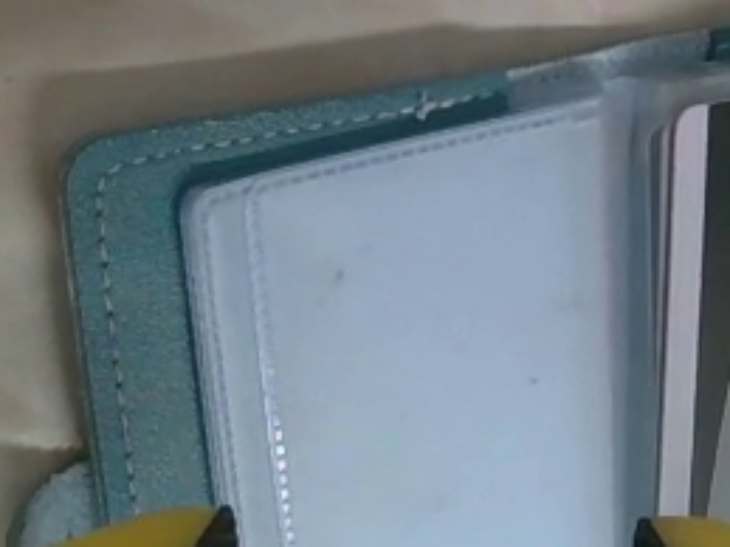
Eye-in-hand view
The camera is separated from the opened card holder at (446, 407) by 150 mm.
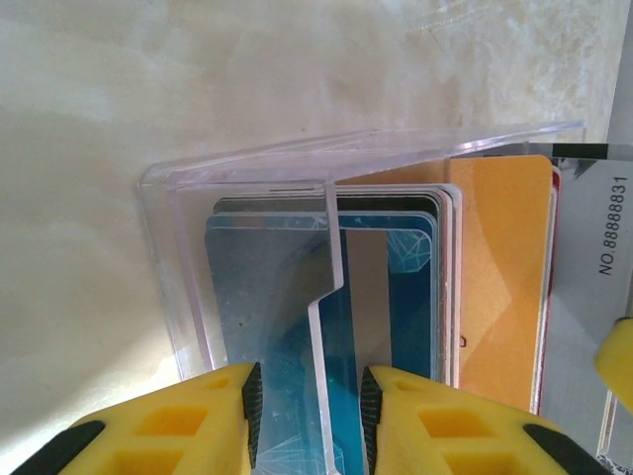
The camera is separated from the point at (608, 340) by 98 mm.
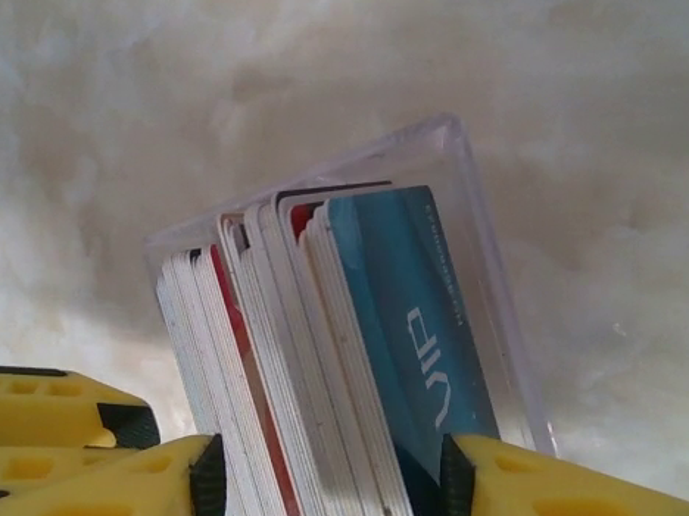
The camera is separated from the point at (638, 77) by 134 mm.
